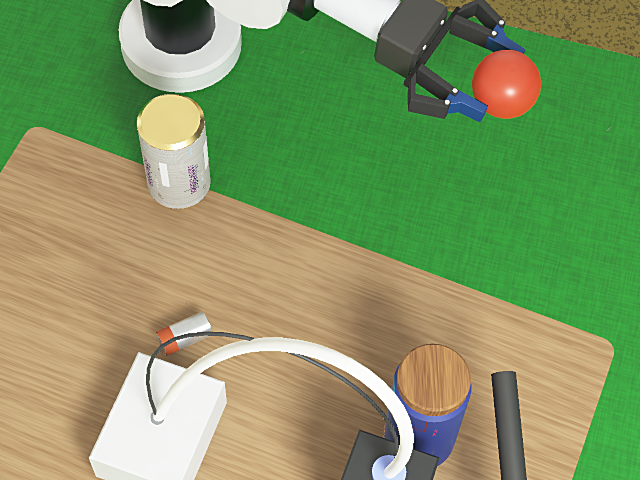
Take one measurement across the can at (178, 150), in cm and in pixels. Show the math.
Physical span ≈ 6.4 cm
Edges: (142, 154), (206, 148)
Span in the image = sqrt((206 - 142)^2 + (154 - 148)^2) = 64 px
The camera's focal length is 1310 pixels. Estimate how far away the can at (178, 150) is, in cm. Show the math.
Distance = focal length * physical span / span in the image = 1310 * 6.4 / 64 = 131.0 cm
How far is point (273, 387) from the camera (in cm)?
127.7
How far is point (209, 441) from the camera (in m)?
1.242
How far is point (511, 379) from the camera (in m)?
1.132
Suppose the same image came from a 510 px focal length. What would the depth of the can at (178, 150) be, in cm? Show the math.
Distance = focal length * physical span / span in the image = 510 * 6.4 / 64 = 51.0 cm
